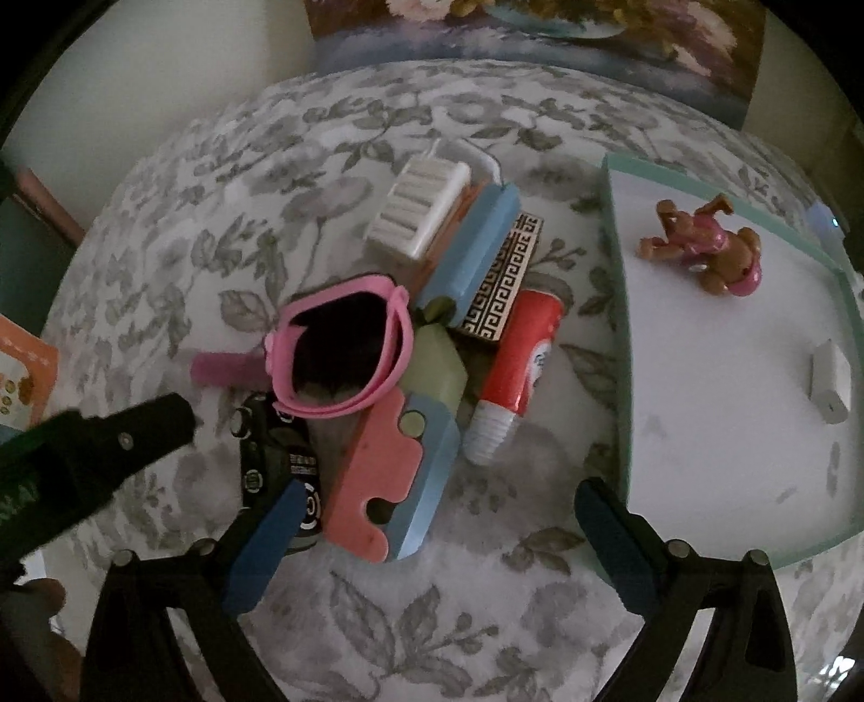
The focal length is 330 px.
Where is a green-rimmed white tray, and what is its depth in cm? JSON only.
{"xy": [626, 378], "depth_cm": 11.9}
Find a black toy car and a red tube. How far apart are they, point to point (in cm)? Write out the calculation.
Black toy car: at (276, 458), depth ≈ 11.8 cm
Red tube: at (513, 373), depth ≈ 12.6 cm
Offset across the image ≈ 9.9 cm
Depth offset = 12.6 - 11.8 = 0.8 cm
Straight-line distance = √(offset across the image² + depth offset²) = √(9.9² + 0.8²) = 9.9 cm
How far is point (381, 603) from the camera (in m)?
0.122
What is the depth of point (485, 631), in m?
0.114
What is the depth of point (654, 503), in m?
0.121
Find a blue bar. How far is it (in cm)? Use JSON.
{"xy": [470, 249], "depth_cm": 12.3}
